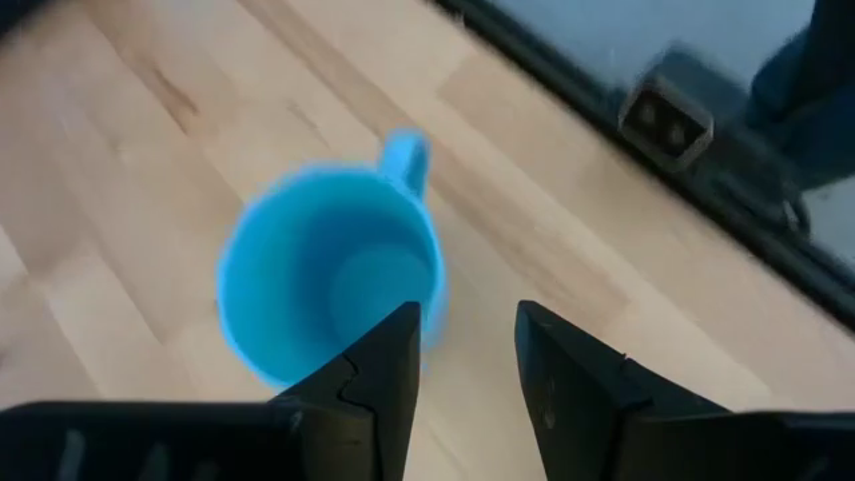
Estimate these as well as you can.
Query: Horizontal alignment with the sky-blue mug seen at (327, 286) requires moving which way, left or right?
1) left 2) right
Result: 1) left
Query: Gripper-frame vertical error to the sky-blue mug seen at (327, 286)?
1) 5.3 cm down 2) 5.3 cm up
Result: 1) 5.3 cm down
